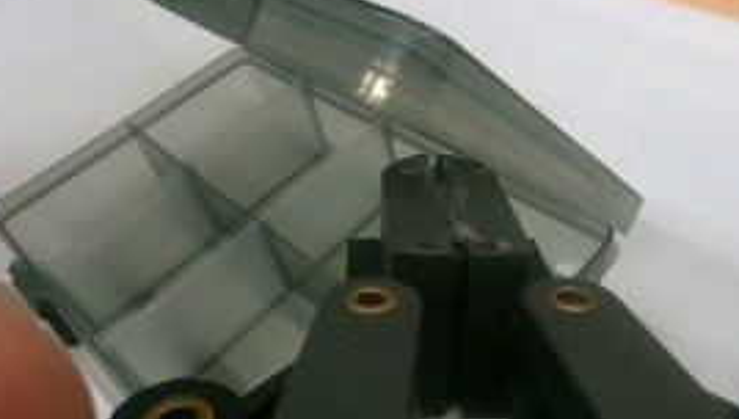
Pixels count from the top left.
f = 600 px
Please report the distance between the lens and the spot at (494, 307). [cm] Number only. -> 8.1
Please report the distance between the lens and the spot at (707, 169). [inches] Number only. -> 9.5
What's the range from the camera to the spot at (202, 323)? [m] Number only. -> 0.209
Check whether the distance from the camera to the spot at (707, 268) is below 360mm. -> Yep
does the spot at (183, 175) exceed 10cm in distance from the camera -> Yep
